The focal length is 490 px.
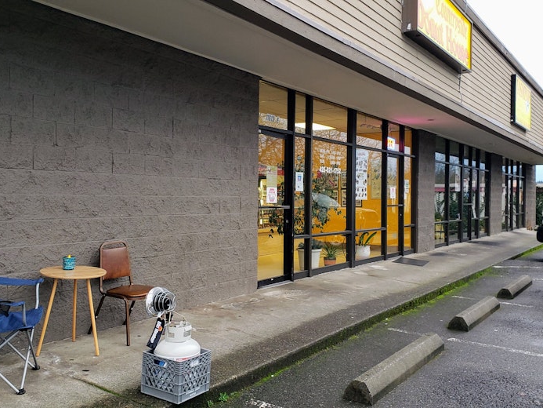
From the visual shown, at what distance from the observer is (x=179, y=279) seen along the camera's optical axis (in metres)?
5.91

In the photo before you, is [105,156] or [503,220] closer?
[105,156]

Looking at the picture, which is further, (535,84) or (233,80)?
(535,84)

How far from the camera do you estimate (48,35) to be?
14.8 feet

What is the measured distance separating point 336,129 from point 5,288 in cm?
640

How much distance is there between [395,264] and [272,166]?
4.15 m

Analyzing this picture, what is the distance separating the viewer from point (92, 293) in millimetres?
5088

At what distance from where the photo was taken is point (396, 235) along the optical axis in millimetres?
11377

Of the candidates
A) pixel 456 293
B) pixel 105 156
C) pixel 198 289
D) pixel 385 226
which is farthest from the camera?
pixel 385 226

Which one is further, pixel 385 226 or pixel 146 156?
pixel 385 226

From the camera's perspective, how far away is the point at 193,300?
20.1 ft

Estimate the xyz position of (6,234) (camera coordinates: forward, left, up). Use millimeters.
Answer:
(4257, 2328, -265)

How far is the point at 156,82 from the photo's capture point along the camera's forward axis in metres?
5.52

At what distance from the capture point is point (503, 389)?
160 inches

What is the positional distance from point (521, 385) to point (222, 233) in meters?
3.82

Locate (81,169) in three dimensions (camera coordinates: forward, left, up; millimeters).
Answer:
(4807, 1886, 345)

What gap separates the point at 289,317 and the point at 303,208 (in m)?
2.82

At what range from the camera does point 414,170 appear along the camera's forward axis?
473 inches

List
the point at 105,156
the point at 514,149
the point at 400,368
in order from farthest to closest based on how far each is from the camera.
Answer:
the point at 514,149
the point at 105,156
the point at 400,368

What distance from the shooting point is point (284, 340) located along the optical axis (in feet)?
16.0

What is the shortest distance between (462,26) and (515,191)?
13.2 meters

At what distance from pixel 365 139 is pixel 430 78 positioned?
1.81 m

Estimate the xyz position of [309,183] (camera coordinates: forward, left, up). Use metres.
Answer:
(8.23, -0.65, 0.35)
